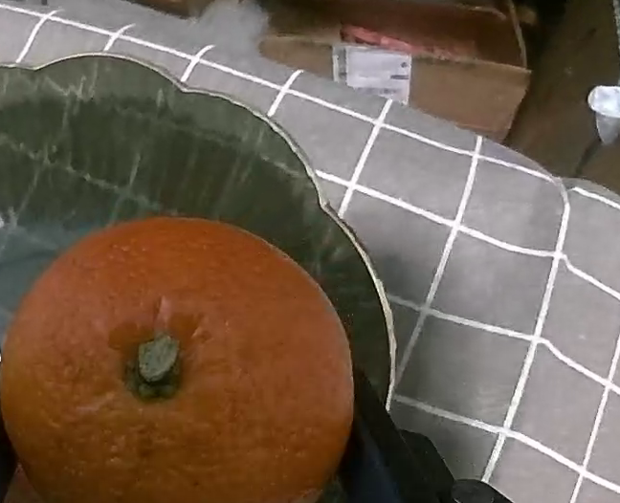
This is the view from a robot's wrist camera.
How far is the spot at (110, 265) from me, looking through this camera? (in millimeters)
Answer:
I'd say 89 millimeters.
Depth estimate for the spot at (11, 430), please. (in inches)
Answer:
Looks like 3.3 inches.
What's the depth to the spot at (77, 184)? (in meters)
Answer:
About 0.224 meters from the camera.
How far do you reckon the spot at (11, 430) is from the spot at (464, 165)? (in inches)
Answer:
Roughly 7.2 inches.
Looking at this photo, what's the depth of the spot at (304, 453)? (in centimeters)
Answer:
8.6 centimeters or so.
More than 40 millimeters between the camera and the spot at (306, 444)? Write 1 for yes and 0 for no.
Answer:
1
